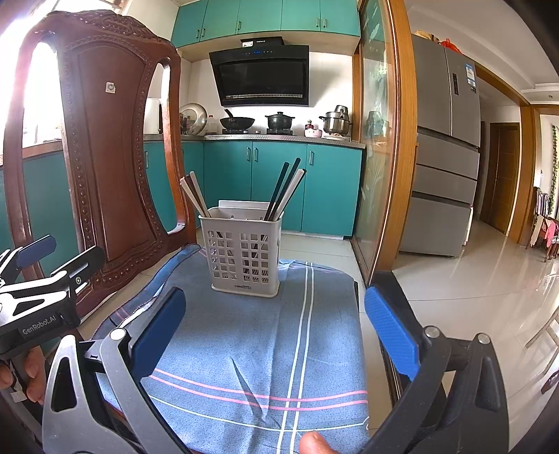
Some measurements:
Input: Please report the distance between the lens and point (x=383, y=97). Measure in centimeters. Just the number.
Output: 101.8
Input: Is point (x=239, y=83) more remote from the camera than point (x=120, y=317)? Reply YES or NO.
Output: YES.
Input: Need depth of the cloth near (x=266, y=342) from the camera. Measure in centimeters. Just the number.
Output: 29.4
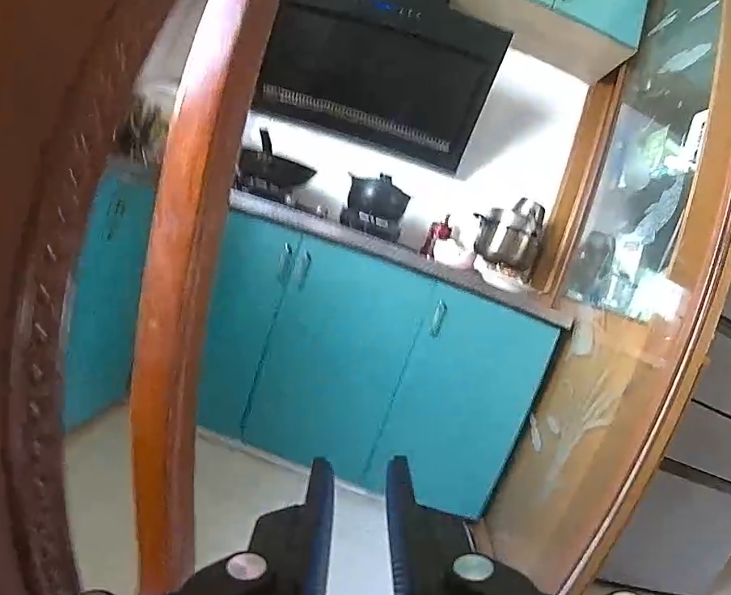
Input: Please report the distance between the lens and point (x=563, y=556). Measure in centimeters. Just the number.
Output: 97.6
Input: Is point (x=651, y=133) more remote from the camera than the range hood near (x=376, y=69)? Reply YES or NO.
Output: NO.
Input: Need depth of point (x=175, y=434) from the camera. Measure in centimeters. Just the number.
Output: 26.0
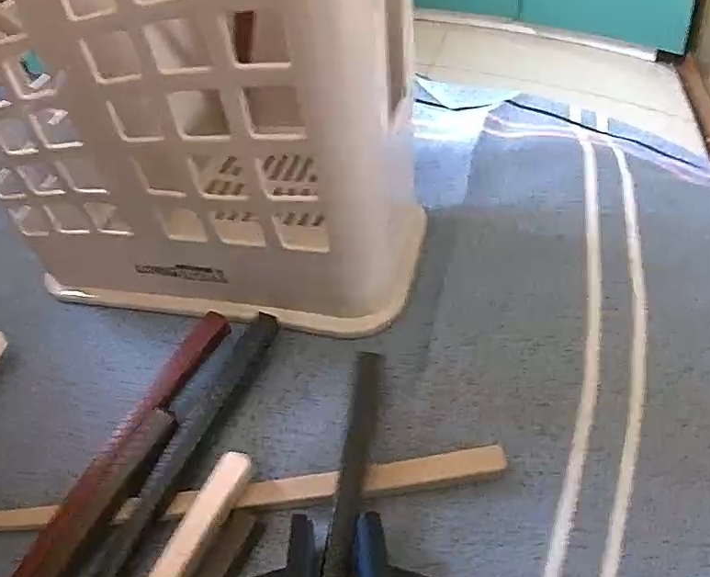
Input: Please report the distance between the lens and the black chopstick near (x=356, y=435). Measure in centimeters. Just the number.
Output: 14.0
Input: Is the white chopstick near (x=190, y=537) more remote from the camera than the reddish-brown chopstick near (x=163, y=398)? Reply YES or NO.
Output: NO.
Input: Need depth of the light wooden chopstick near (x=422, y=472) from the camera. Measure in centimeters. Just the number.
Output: 13.4
